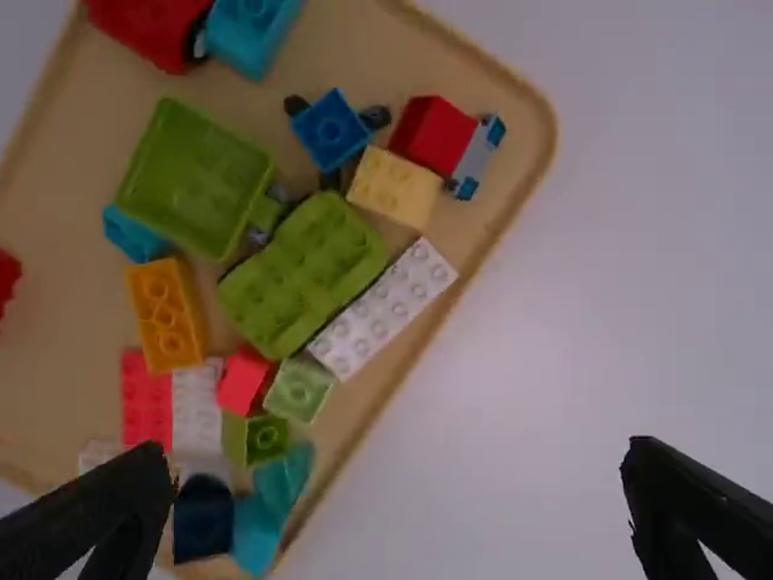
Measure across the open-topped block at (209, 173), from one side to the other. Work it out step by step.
Physical span ≈ 6.2 cm
Edge pixels: (170, 240), (232, 135)
Apparent span = √((232 - 170)² + (240 - 135)²) = 122 px
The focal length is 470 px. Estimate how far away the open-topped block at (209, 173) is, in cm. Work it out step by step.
Depth = focal length · physical span / apparent span = 470 · 6.2 / 122 = 23.9 cm
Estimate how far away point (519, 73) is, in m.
0.259
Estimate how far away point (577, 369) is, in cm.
29.8
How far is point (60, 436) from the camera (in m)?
0.309
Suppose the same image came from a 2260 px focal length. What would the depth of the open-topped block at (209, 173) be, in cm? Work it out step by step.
Depth = focal length · physical span / apparent span = 2260 · 6.2 / 122 = 114.9 cm
